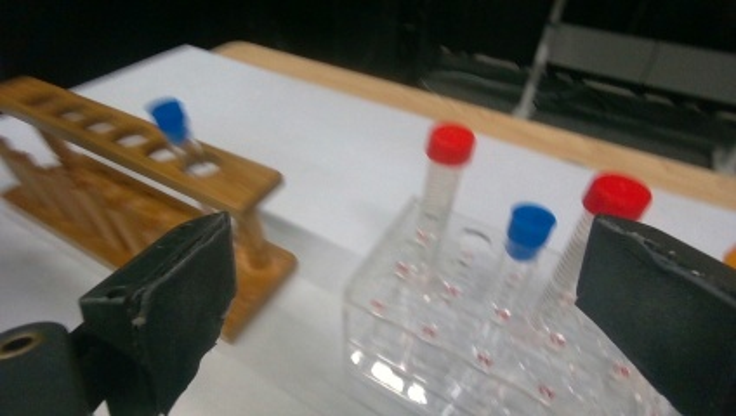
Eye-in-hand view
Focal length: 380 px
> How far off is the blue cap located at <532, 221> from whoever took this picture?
5.6 in.
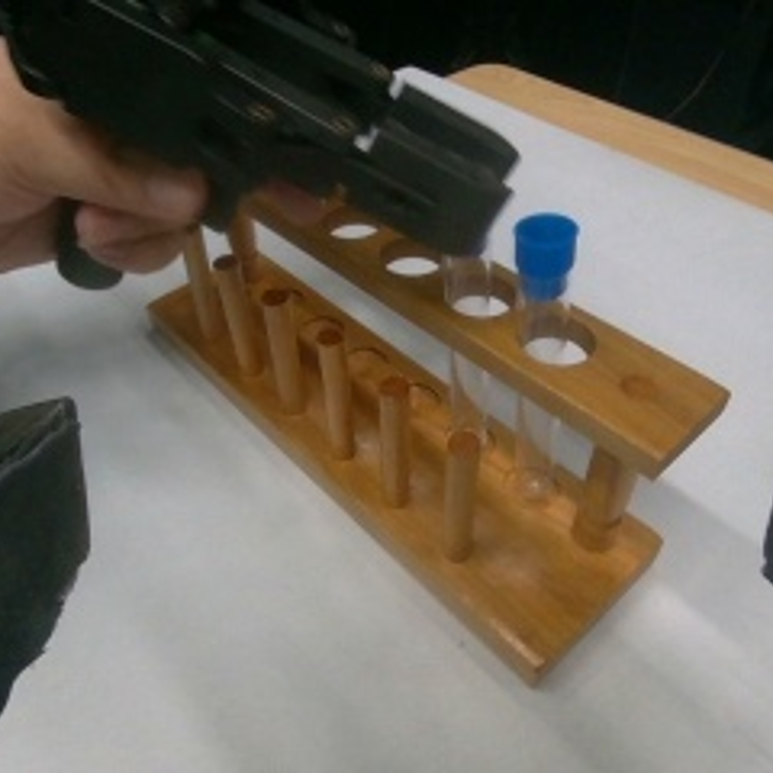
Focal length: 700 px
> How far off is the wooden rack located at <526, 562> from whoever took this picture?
9.1 in.
